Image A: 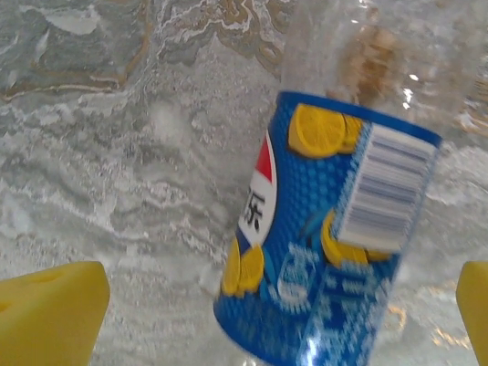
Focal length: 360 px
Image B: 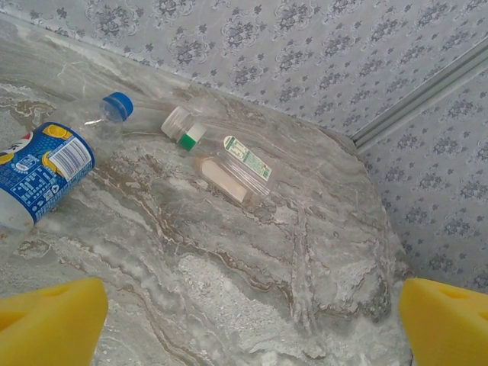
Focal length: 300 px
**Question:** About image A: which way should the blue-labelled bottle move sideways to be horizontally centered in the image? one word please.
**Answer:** left

